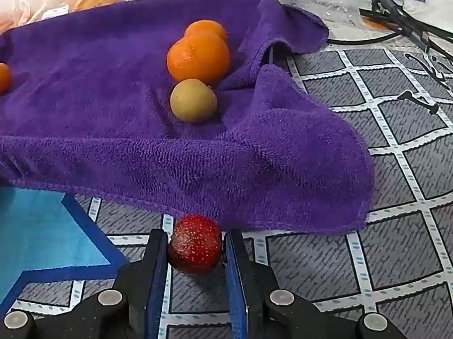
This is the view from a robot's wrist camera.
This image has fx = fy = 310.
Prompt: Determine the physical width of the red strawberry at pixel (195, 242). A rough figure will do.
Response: I'd put it at 19 millimeters.

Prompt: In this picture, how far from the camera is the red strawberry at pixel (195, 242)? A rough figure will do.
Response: I'd estimate 108 millimeters.

